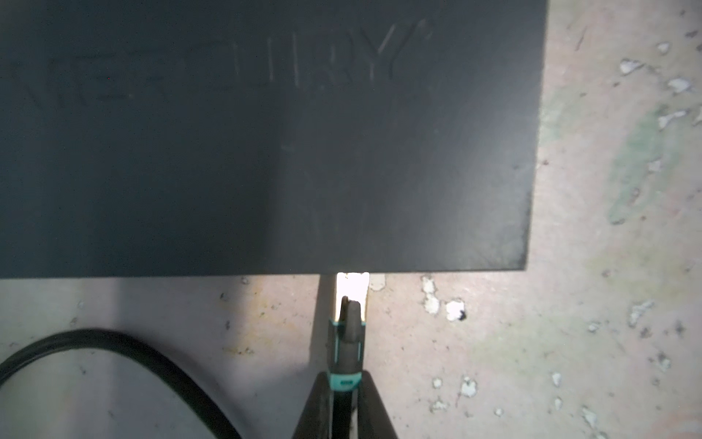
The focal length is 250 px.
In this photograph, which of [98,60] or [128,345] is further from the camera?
[128,345]

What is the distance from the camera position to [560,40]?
0.251 feet

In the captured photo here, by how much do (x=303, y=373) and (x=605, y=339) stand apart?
11.4 cm

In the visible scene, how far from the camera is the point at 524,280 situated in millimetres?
88

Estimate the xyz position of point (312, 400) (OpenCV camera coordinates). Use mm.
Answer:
(-9, 47, 76)

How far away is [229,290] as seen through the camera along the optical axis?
9.8 cm

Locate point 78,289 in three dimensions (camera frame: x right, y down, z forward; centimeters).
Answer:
(-11.1, 1.9, 10.3)

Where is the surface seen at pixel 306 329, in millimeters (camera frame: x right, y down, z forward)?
(-14, 33, 97)

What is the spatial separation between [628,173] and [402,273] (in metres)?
0.079

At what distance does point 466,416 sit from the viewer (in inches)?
3.86

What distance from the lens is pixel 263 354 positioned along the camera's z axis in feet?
0.330

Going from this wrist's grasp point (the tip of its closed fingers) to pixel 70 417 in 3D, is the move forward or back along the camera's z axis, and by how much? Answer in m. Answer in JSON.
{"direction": "forward", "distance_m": 0.020}

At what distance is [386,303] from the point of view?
3.67 inches

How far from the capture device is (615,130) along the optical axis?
0.259 feet

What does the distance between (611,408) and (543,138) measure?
0.098 metres

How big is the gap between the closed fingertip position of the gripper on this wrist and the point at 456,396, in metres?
0.047

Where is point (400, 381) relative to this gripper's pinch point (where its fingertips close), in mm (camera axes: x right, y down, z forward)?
(24, 2, 4)

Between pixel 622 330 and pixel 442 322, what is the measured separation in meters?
0.064

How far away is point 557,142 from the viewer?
81 mm

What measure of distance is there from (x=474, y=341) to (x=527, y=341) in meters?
0.019

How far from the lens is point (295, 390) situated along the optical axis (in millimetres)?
102

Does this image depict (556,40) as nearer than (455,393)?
Yes

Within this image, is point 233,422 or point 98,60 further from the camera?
point 233,422

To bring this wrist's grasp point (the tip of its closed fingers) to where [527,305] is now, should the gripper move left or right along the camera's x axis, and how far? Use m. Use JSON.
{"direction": "right", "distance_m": 0.069}

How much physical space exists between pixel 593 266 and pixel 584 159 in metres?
0.035
